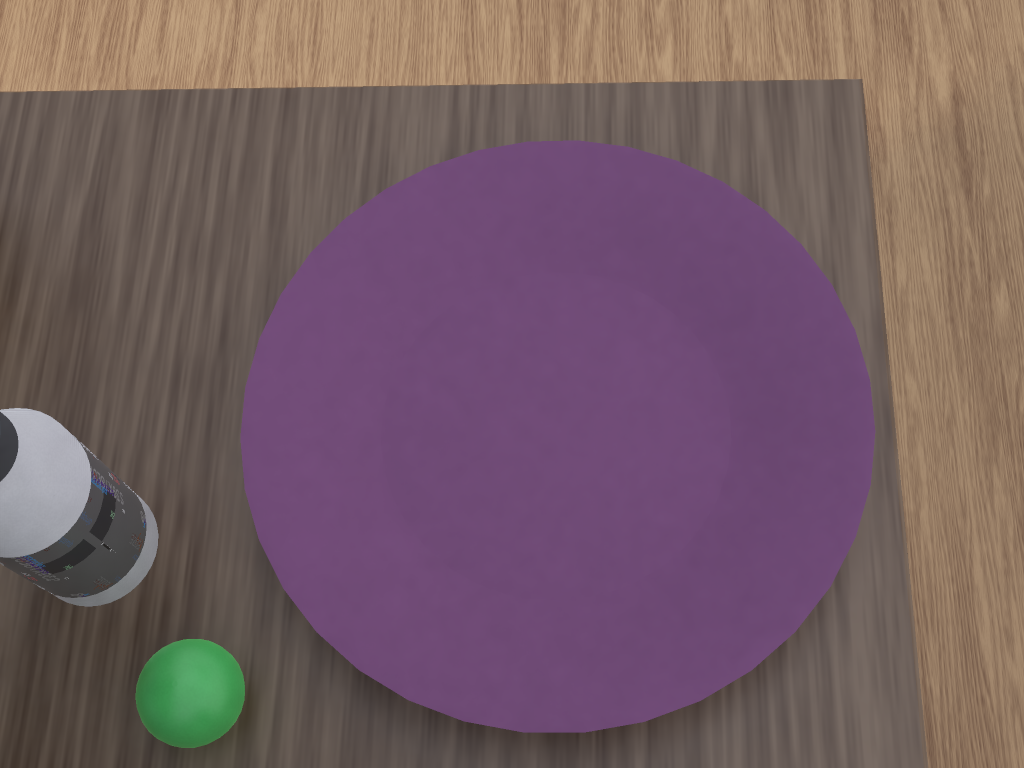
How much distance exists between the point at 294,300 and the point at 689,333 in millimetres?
162

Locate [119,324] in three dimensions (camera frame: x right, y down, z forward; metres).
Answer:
(-0.168, -0.025, 0.548)

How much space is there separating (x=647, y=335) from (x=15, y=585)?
0.271 m

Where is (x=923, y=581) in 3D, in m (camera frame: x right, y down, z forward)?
(0.445, 0.214, 1.387)

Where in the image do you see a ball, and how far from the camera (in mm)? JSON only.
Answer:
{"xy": [190, 693], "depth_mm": 448}

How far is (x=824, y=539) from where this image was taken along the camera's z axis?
1.549 ft

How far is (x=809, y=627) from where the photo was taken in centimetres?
48.2

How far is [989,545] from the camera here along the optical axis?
1.397 meters

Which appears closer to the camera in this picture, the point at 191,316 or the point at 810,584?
the point at 810,584

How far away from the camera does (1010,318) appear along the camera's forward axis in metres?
1.498

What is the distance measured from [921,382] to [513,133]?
3.354 ft

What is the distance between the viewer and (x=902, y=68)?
163.9 cm

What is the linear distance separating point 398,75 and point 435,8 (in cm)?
11.6

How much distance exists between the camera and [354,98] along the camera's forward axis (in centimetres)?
58.6

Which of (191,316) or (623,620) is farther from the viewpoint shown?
(191,316)

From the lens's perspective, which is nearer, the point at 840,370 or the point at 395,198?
the point at 840,370

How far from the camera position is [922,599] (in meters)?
1.379

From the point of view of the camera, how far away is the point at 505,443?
51.3cm
